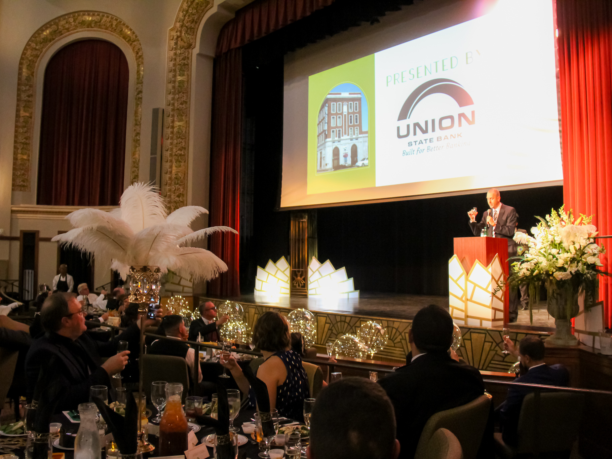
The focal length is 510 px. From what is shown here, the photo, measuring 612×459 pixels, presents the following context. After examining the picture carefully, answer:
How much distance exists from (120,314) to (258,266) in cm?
378

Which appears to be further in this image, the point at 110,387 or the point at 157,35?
the point at 157,35

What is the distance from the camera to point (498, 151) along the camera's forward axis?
6.23 metres

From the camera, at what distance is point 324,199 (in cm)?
855

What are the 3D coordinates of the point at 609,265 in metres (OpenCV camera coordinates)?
(2.81, 0.33, 4.68)

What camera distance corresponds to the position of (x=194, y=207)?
2609 millimetres

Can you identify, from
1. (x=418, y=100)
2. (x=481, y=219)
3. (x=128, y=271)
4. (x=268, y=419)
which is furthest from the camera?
(x=481, y=219)

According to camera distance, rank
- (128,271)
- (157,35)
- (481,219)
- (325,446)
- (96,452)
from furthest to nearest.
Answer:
(157,35) > (481,219) > (128,271) > (96,452) > (325,446)

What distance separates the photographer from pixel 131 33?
10.5 m

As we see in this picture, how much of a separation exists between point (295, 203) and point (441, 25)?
3.83 metres

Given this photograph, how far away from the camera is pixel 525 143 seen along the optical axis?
237 inches

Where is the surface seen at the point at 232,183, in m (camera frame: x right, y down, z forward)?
(-1.37, -0.86, 9.47)

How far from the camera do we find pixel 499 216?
5.89m

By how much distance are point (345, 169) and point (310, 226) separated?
1877mm

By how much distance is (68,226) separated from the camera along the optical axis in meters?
10.4

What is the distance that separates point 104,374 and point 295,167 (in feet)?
23.6

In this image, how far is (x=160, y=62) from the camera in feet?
33.3

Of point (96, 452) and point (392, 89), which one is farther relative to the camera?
point (392, 89)

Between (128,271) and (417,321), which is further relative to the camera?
(128,271)

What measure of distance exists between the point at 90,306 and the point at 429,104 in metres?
5.73

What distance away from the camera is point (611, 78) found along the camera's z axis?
493 centimetres

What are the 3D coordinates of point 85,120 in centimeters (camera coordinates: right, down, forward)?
(-479, -236, 1101)

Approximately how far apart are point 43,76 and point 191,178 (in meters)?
4.45
